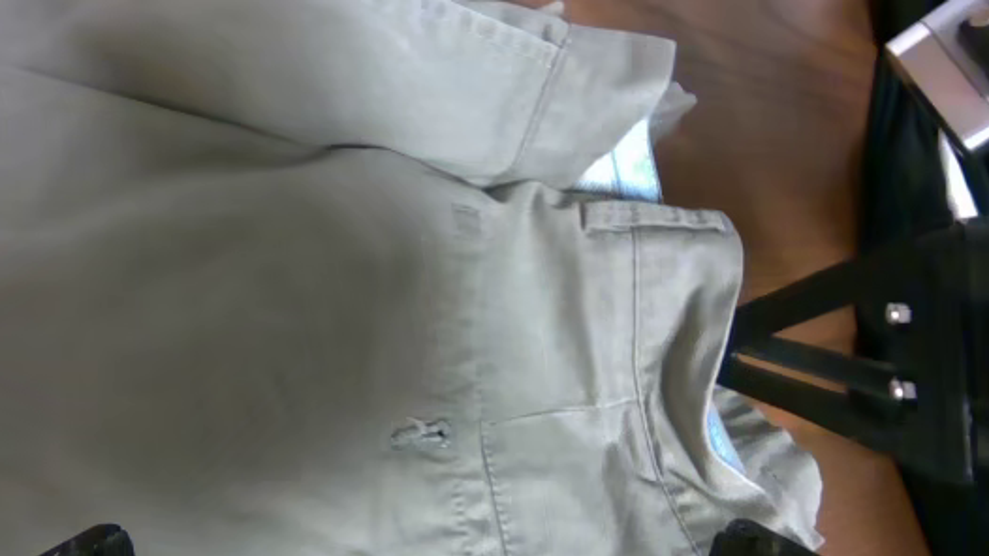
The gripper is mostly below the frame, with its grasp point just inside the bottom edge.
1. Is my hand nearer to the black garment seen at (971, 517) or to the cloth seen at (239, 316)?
the cloth
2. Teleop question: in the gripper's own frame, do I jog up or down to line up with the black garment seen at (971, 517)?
down
